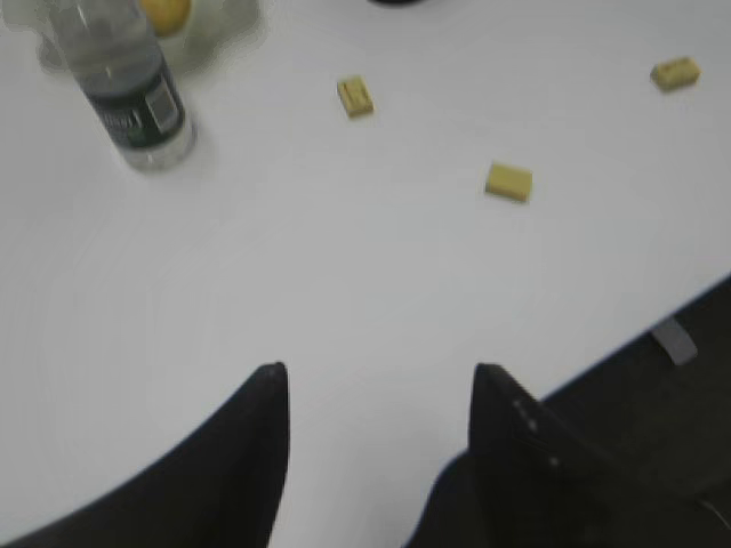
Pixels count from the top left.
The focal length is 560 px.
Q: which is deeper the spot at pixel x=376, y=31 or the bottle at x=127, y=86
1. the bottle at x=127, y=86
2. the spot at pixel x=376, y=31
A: 2.
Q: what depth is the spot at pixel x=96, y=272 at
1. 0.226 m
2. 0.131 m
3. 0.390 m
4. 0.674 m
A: 3.
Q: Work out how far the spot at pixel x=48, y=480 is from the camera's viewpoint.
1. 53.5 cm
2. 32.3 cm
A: 2.
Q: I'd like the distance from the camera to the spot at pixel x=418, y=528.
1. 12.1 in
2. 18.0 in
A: 1.
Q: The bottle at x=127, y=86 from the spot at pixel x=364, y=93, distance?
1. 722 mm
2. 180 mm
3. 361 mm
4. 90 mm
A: 2.
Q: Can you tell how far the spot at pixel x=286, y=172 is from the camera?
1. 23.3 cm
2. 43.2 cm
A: 2.
